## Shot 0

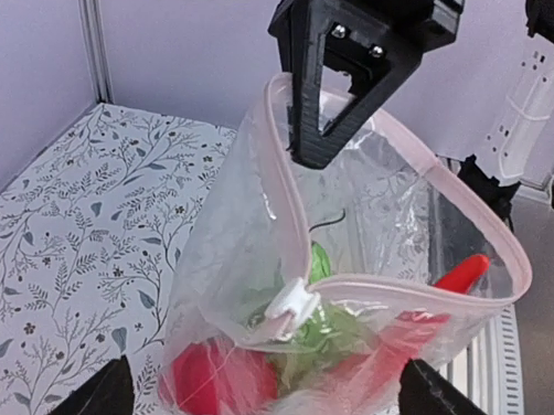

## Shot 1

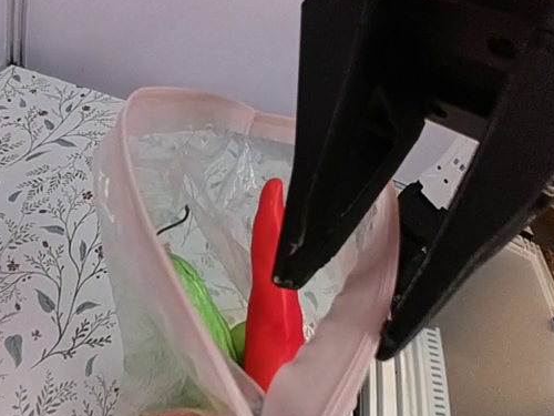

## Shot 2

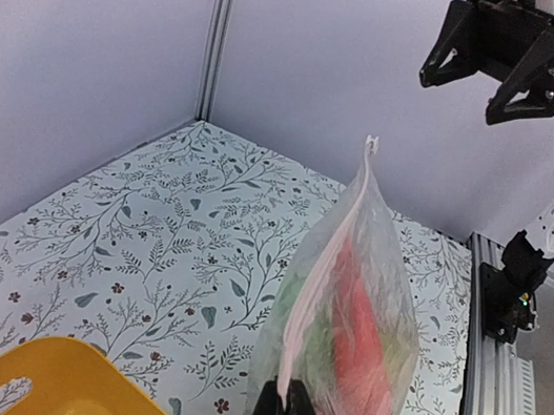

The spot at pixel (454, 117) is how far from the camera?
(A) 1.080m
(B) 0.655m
B
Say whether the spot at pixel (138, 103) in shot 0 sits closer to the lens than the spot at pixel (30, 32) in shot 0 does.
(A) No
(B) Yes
A
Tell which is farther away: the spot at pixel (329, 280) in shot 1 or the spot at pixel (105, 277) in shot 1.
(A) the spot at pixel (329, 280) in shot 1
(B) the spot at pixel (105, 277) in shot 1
A
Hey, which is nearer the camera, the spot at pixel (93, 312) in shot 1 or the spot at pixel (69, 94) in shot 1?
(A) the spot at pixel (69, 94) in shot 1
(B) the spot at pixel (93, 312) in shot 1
B
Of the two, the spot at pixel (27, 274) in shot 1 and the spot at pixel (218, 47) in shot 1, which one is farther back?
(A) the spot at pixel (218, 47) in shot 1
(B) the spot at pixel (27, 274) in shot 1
A
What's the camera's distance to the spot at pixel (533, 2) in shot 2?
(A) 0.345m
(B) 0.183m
B
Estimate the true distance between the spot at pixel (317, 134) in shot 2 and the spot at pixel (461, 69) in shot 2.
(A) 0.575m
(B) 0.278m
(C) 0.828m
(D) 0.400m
A
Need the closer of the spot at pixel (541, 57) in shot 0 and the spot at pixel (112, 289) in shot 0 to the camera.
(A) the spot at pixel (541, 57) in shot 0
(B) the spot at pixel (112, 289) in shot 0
A
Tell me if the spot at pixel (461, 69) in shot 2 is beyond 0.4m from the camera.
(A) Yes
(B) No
B
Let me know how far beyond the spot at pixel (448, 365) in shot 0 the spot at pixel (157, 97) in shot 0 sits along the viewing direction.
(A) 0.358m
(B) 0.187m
A
